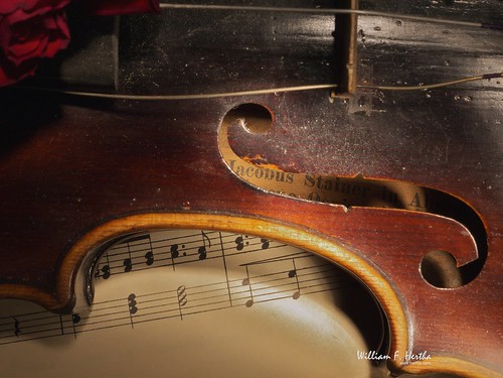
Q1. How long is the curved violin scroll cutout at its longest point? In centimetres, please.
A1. 7.5

